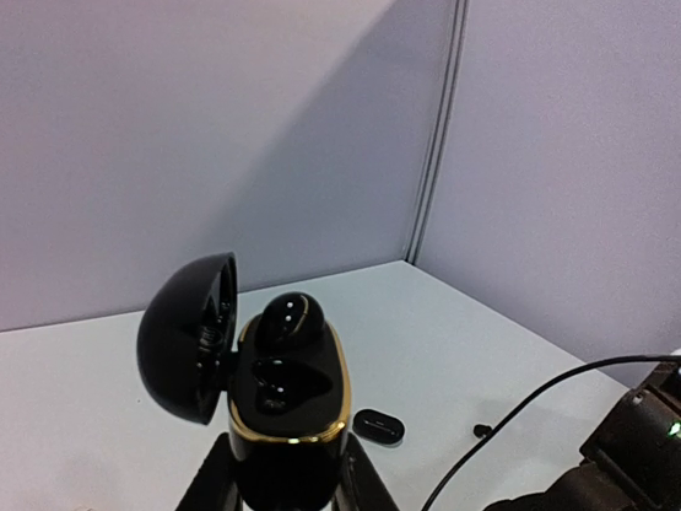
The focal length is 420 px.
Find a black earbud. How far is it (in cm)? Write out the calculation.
Location: (292, 319)
Endpoints: (259, 323), (324, 323)
Size in pixels = 324 - 259 = 65 px
True size ≈ 1.3 cm
Depth = focal length * true size / size in pixels = 420 * 1.3 / 65 = 8.4 cm
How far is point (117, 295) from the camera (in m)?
0.641
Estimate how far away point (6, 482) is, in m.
0.316
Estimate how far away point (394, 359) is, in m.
0.644
